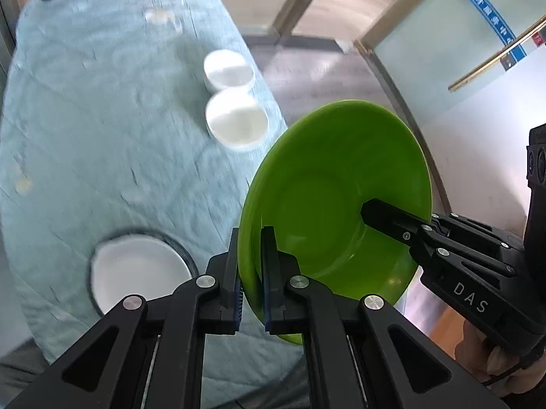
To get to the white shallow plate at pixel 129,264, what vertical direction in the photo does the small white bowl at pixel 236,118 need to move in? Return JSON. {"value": "down"}
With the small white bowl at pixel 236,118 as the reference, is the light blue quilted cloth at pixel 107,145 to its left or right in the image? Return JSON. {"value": "left"}
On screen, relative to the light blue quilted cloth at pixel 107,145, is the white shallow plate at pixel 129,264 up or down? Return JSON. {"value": "down"}
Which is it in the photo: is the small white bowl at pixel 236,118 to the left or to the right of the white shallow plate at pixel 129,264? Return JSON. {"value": "right"}
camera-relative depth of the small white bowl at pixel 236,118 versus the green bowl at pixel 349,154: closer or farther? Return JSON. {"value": "farther"}
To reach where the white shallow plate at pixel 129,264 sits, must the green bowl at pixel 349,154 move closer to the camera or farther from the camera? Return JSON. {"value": "farther"}
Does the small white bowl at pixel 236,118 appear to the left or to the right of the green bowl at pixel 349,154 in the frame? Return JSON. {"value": "left"}
